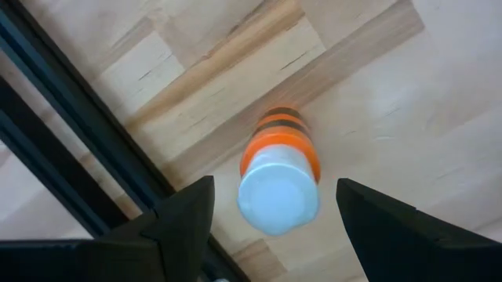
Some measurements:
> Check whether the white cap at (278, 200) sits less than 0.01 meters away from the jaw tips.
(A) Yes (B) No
B
